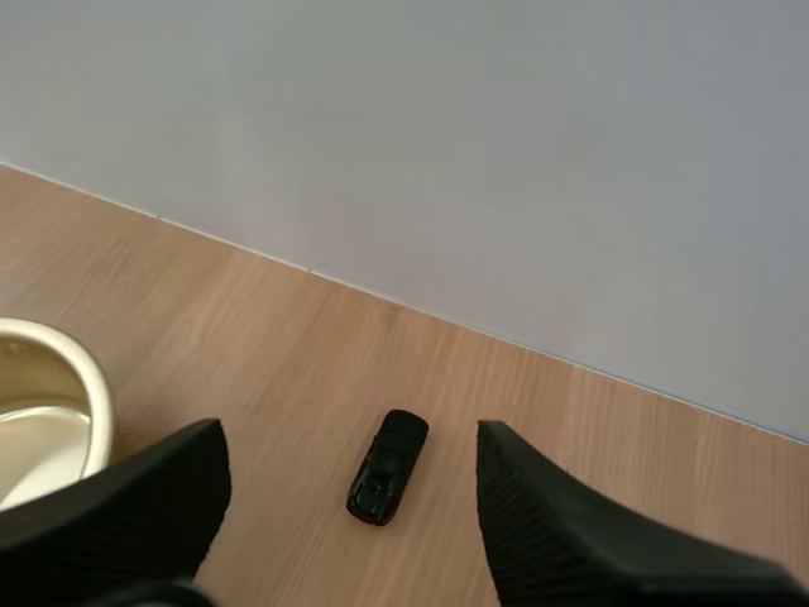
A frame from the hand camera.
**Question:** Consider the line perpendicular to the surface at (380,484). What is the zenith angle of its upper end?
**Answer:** 7°

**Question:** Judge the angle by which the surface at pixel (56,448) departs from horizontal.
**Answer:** 5°

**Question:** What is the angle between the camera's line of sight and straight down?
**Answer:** 36°

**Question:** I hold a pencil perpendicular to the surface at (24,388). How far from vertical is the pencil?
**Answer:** 86°

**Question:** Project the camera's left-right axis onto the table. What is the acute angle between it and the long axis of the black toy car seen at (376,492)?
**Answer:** 66°

